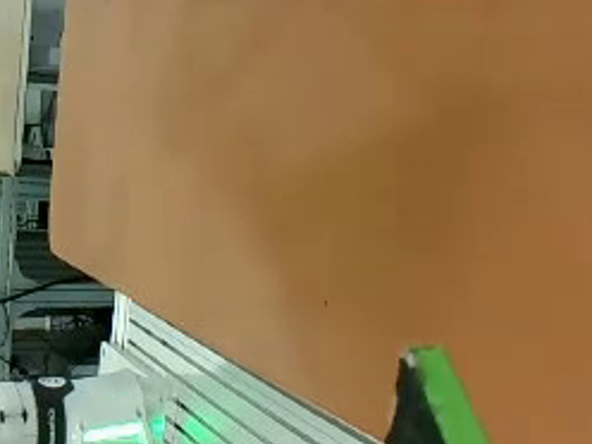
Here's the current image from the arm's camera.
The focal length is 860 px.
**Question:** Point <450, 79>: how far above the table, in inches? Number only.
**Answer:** 0.0

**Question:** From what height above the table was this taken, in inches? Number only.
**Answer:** 13.6

